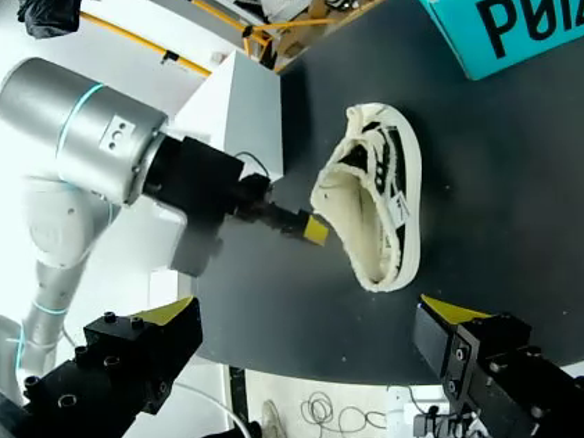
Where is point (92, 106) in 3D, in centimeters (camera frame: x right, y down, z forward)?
(-16.9, -9.0, 19.0)

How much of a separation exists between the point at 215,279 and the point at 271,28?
1955 millimetres

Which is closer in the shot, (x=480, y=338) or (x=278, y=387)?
(x=480, y=338)

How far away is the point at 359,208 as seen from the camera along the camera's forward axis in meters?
0.370

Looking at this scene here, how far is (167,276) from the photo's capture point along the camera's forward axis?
4.196 ft

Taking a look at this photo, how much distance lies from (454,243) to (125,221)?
1.575m

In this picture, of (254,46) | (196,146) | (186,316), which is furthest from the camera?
(254,46)

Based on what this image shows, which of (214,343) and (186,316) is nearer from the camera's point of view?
(186,316)

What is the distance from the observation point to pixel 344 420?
1137 mm

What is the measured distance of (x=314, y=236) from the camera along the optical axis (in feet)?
0.984

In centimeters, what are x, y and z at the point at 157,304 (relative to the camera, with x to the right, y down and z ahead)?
(-68.0, 43.5, 132.6)

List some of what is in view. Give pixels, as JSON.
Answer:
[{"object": "teal shoebox", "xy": [558, 3]}]

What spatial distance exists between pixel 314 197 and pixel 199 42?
2179mm

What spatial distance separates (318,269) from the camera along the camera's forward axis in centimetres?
45.8

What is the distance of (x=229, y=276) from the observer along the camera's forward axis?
640 mm

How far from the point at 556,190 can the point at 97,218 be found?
1.634ft

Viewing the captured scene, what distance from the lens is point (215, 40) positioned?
1923 millimetres

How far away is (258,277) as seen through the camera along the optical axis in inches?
22.20
